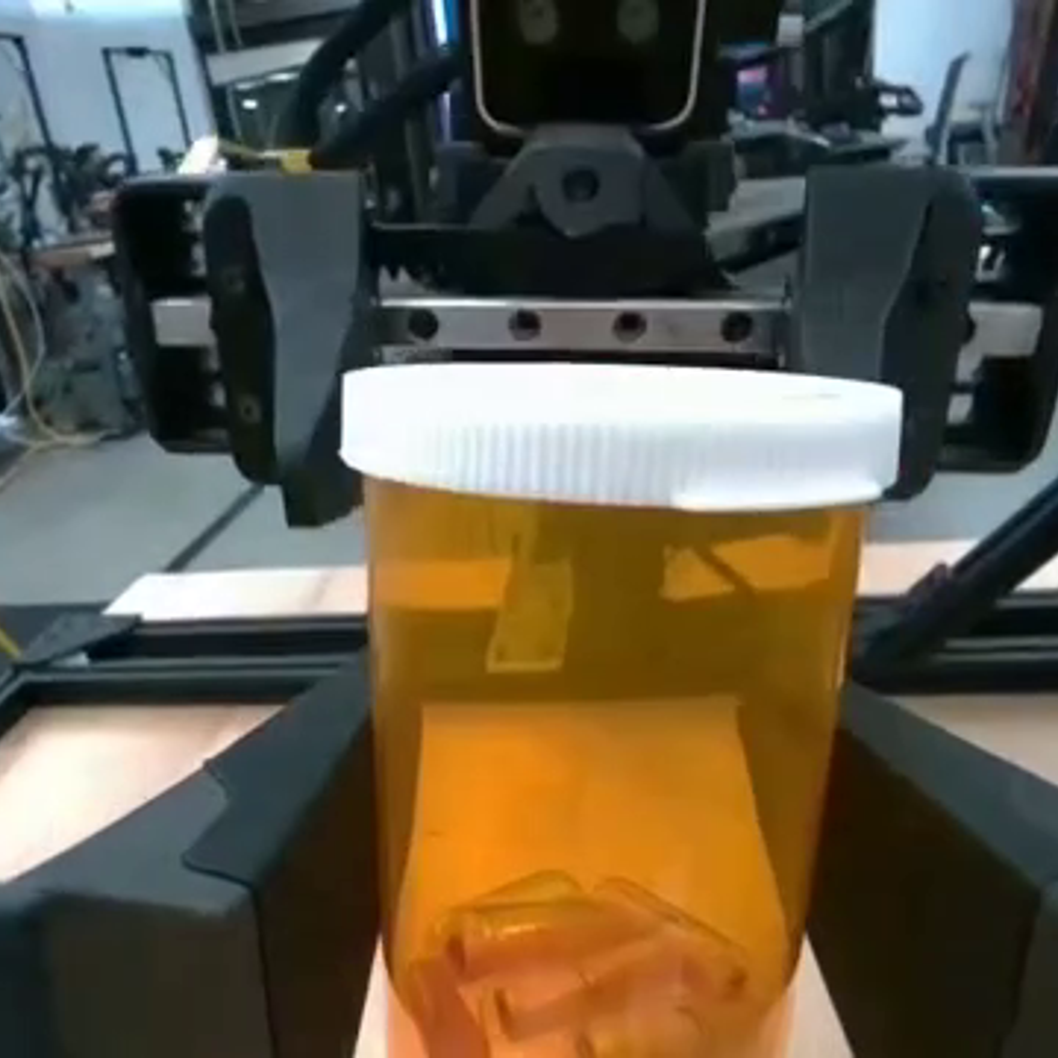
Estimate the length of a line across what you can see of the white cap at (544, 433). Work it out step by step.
True size ≈ 4.4 cm
Edge pixels: (345, 426), (897, 446)
Size in pixels = √((897 - 345)² + (446 - 426)²) = 552 px
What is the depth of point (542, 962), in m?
0.078
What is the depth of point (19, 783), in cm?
51.5
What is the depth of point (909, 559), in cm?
61.2
